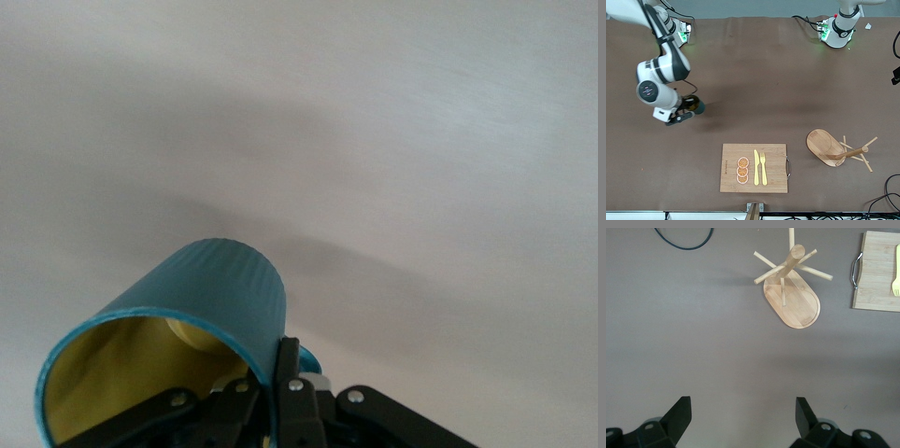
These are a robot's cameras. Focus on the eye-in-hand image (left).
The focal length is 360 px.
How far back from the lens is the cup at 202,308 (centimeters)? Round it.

Roughly 12 cm

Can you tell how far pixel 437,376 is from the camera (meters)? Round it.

Roughly 0.31 m

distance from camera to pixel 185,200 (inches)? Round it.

Roughly 11 in

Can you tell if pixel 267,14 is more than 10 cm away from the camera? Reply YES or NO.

YES

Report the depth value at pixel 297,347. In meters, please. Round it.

Roughly 0.15 m

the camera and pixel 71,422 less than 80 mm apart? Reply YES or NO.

NO

